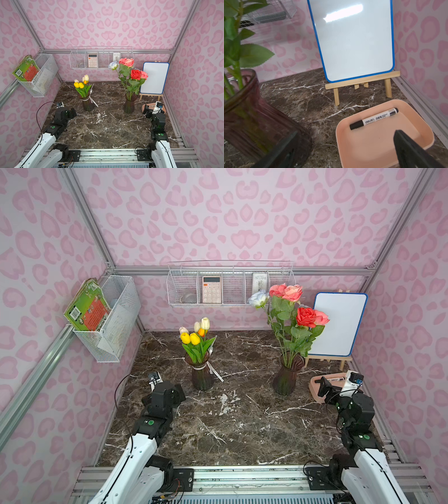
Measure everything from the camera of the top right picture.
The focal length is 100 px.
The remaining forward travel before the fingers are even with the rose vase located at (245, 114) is 3.2 cm.
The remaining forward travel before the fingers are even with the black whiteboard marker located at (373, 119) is 13.6 cm.
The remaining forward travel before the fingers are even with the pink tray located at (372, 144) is 8.6 cm.
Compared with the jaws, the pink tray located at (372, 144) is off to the right.
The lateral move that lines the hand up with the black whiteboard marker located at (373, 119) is 7.9 cm to the right.
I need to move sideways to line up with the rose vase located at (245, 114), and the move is 13.3 cm to the left.
